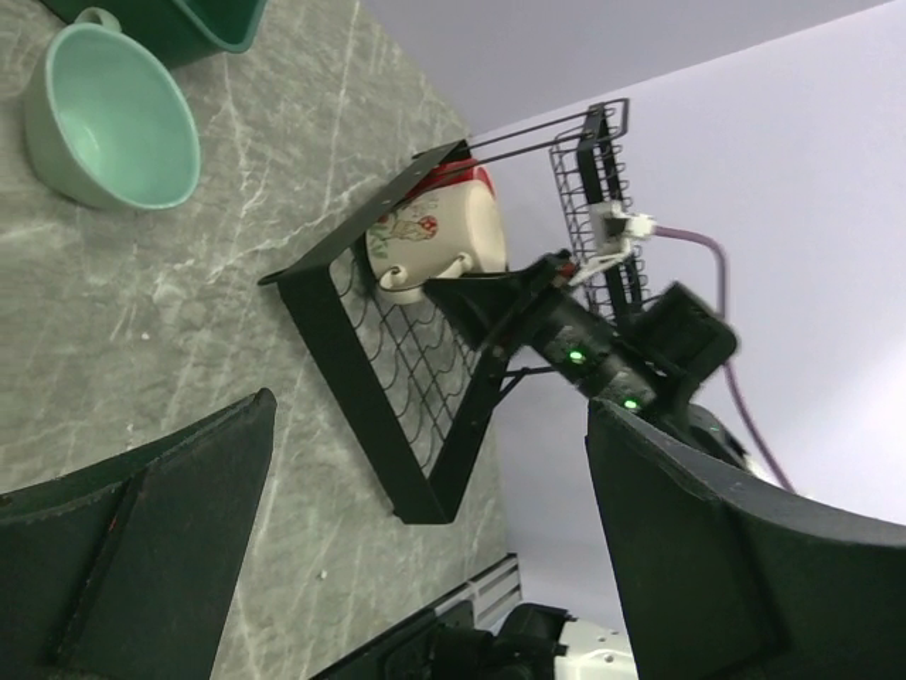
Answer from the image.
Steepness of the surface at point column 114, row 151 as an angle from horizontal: 61 degrees
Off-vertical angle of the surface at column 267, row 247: 90 degrees
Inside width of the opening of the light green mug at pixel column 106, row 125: 8.2 cm
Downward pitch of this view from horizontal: 25 degrees
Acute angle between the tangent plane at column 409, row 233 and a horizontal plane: 89 degrees
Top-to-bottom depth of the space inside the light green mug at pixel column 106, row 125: 5.7 cm
